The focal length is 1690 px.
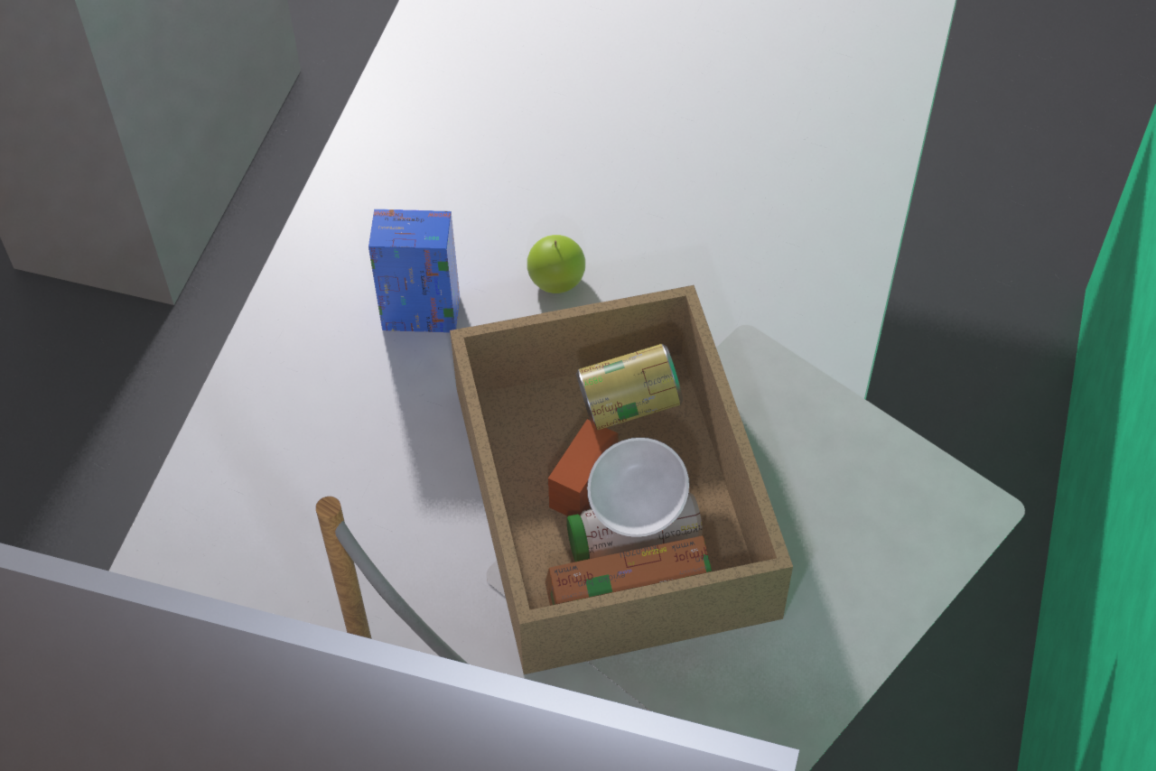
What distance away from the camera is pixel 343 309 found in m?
2.180

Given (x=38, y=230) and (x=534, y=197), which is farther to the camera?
(x=38, y=230)

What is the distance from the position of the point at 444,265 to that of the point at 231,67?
130.3cm

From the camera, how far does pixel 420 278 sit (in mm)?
2069

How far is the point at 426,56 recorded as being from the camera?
245.1 centimetres

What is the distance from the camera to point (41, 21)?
2611 millimetres

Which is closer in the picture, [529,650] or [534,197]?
[529,650]

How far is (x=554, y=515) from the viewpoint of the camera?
6.529 feet

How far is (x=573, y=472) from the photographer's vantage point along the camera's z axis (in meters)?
1.948

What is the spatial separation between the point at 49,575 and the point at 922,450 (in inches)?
43.19

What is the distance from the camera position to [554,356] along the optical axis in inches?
81.47

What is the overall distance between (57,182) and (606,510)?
148.0cm

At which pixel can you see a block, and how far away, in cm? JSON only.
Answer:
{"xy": [578, 469], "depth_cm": 195.0}

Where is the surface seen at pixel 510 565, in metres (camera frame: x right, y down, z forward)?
(-0.072, 0.194, 1.818)

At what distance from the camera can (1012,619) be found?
2.761 meters

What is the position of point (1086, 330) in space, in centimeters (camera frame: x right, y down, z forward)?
(90.3, -9.7, 300.0)

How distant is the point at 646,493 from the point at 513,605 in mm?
211

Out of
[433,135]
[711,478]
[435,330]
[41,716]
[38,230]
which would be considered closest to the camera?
[41,716]

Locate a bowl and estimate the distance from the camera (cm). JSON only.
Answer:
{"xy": [638, 487], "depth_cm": 192.4}
